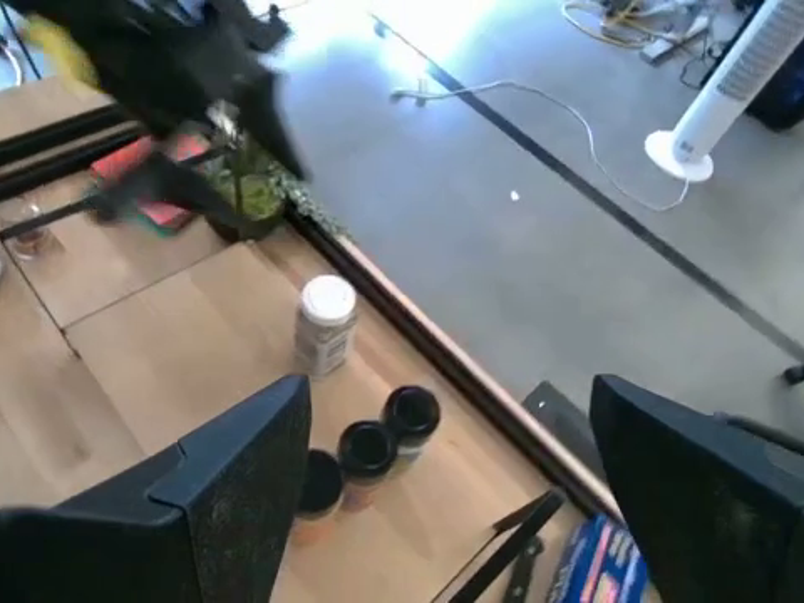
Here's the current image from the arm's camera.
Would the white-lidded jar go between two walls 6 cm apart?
yes
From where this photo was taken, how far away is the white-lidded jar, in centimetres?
45.1 cm
